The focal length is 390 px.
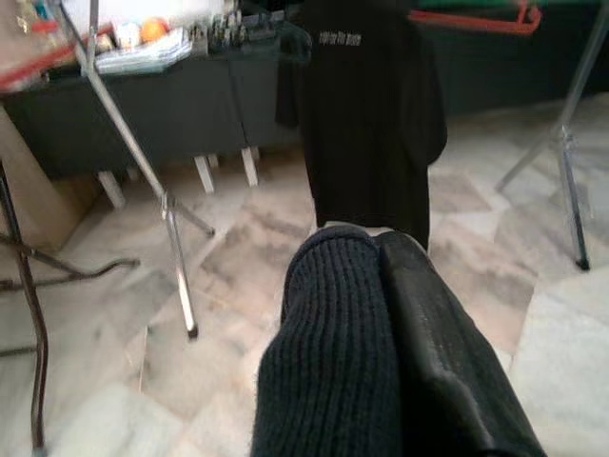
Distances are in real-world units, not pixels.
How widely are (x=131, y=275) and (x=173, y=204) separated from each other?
0.363 meters

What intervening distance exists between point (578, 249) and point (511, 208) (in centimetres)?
27.5

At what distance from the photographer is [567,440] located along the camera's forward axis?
732 millimetres

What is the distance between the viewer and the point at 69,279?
1.019m

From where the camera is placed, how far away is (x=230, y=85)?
49.74 inches

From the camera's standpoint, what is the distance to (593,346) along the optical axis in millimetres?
868

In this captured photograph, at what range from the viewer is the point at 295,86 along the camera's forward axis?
35.41 inches

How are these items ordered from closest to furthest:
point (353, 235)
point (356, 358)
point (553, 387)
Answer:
point (356, 358) < point (353, 235) < point (553, 387)

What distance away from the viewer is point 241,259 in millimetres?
1241

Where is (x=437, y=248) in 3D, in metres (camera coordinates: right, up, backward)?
(0.398, -0.076, -1.166)

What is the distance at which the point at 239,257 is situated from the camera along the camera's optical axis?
4.105ft

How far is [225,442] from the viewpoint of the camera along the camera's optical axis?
0.800m

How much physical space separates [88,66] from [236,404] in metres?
0.774

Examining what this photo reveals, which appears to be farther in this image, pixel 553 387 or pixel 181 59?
pixel 181 59

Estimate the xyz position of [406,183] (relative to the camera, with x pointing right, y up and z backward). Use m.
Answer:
(0.223, 0.089, -0.852)

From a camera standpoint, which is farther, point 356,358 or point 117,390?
point 117,390

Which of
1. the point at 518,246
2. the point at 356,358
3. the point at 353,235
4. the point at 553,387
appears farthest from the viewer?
the point at 518,246

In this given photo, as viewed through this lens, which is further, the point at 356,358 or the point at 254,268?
the point at 254,268

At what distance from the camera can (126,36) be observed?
141.9 cm

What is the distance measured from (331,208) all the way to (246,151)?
0.572 meters

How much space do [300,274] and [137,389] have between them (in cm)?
100.5

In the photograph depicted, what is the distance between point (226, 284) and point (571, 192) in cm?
98.9

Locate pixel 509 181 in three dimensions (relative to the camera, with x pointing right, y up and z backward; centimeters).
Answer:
(68.7, 14.3, -129.9)
